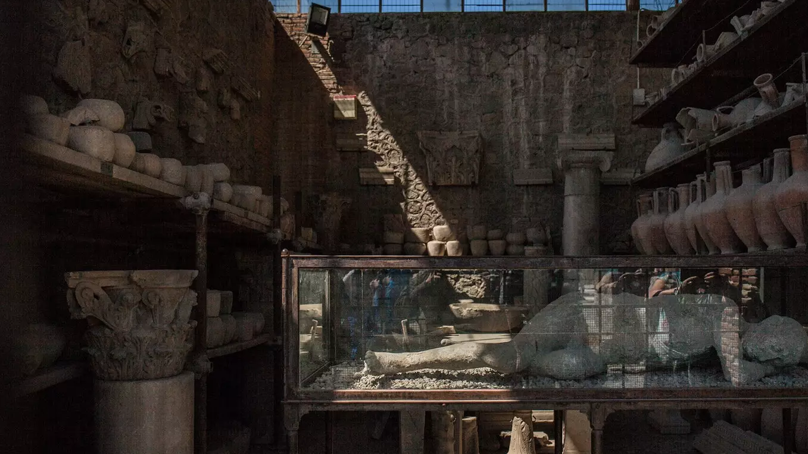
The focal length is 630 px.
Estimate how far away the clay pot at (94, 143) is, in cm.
311.9
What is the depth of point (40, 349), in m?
3.346
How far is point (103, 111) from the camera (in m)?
3.578
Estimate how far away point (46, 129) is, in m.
2.840
